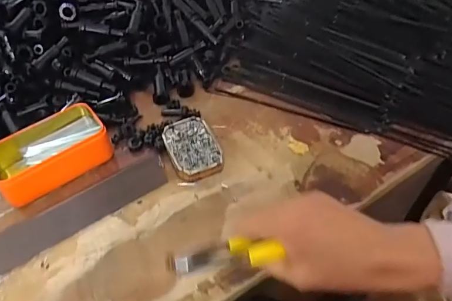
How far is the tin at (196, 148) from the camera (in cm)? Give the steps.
Edge pixels: (181, 119), (205, 177)
True size ≈ 8.0 cm
Size in pixels = √((205 - 181)² + (177 - 119)²) = 63 px
Focal length ≈ 390 px
Distance from the camera = focal length × true size / size in pixels = 390 × 8.0 / 63 = 49.5 cm
